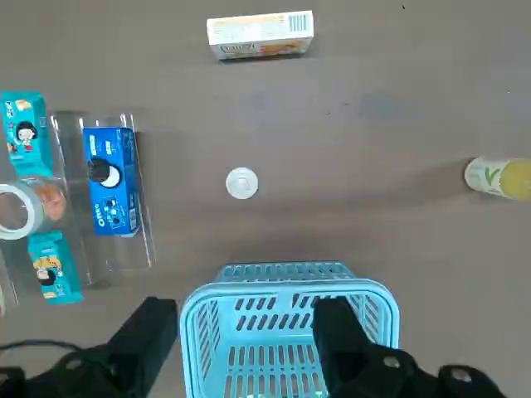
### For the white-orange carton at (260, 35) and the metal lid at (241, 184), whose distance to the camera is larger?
The metal lid lies farther out.

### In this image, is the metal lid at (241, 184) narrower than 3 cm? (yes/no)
no

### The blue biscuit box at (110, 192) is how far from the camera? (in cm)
I'd estimate 52.0 cm.

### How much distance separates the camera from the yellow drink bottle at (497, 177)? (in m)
0.515 m or so.

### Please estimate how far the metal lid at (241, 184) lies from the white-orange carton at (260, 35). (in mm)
Roughly 255 mm.

